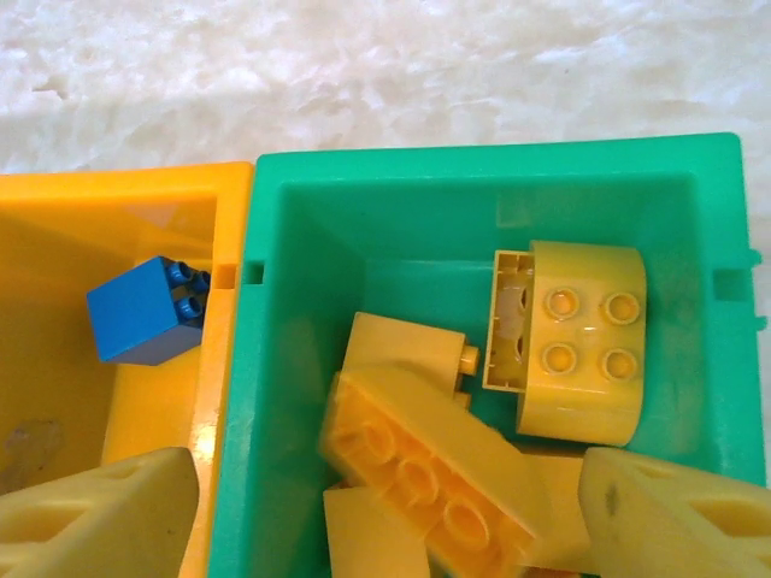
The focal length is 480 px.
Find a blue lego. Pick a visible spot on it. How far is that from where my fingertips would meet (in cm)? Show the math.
Where the fingertips would meet: pixel (388, 473), depth ~ 9.3 cm
Blue lego: pixel (146, 312), depth ~ 18.9 cm
Ahead = object depth - fingertip depth = 18.9 - 9.3 = 9.6 cm
Right of the fingertips ~ -9.6 cm
Down from the fingertips ~ -2.8 cm
Total distance = sqrt(ahead**2 + right**2 + down**2) = sqrt(9.6**2 + (-9.6)**2 + (-2.8)**2) = 13.9 cm
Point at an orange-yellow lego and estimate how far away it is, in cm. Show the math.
Position in the image: (566, 337)
Edge pixels: (558, 438), (576, 244)
Apparent size = sqrt((576 - 558)**2 + (438 - 244)**2) = 195 px
Actual size ~ 5.9 cm
Depth = focal length * actual size / apparent size = 480 * 5.9 / 195 = 14.5 cm
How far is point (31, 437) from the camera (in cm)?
18.5
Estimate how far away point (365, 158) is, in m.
0.125
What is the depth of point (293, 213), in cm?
13.5
